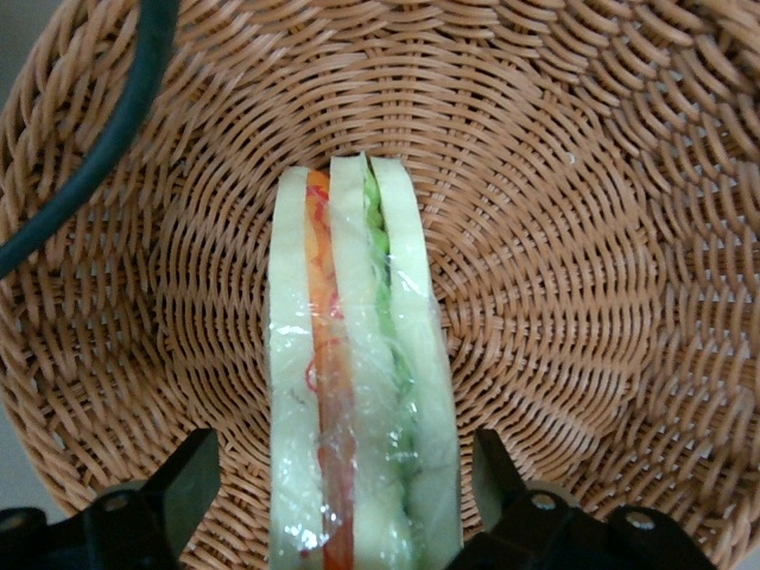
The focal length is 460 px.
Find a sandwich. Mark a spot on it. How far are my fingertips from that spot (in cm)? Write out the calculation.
Where the fingertips would meet: pixel (349, 438), depth ≈ 16.3 cm
Sandwich: pixel (356, 356), depth ≈ 12.8 cm
Ahead = object depth - fingertip depth = 12.8 - 16.3 = -3.5 cm
Right of the fingertips ≈ 0.5 cm
Down from the fingertips ≈ -3.4 cm
Distance = √(ahead² + right² + down²) = √((-3.5)² + 0.5² + (-3.4)²) = 4.9 cm
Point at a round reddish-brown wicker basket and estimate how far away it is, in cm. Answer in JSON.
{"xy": [557, 238], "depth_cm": 18.4}
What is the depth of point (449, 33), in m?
0.168
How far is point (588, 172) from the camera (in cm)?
17.8
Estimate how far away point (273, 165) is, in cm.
18.6
